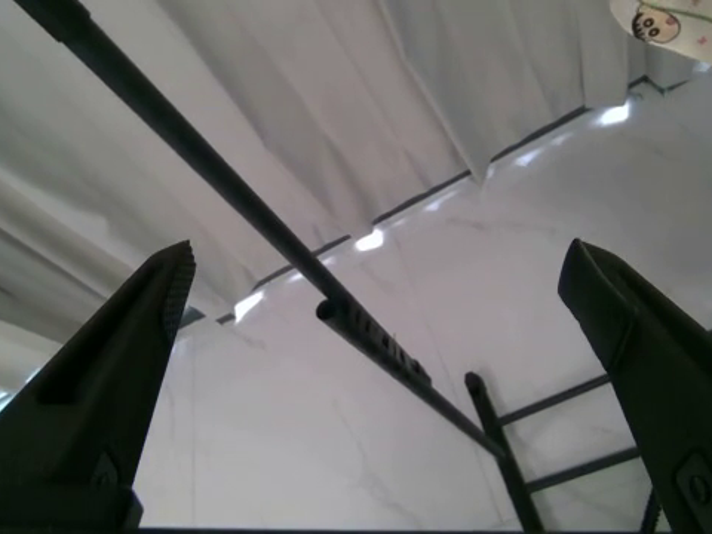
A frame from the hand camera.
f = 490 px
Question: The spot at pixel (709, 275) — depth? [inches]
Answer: About 41.6 inches.

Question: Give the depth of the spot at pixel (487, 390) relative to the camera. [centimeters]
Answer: 114.6 centimeters from the camera.

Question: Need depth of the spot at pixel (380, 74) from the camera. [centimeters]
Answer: I'd estimate 122.4 centimeters.

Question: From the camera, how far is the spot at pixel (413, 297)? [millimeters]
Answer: Somewhere near 1369 millimeters.

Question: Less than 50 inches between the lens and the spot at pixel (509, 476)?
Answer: yes

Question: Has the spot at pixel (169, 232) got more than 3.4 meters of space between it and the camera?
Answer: no

